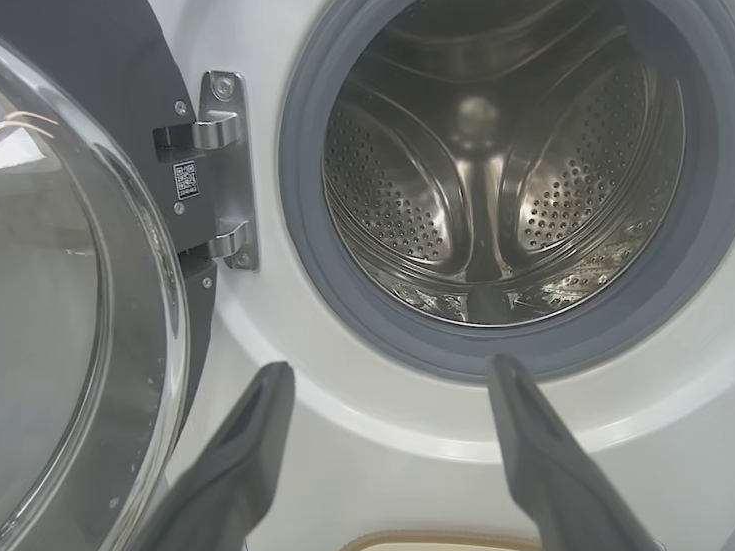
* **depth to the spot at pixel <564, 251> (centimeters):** 66
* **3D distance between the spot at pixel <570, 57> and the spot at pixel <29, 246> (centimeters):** 56
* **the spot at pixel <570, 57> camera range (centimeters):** 55
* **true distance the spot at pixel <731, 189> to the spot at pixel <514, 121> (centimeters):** 33
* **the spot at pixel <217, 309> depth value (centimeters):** 39
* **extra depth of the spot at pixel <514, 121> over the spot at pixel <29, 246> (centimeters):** 39
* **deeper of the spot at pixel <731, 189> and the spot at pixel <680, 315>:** spot at pixel <680, 315>
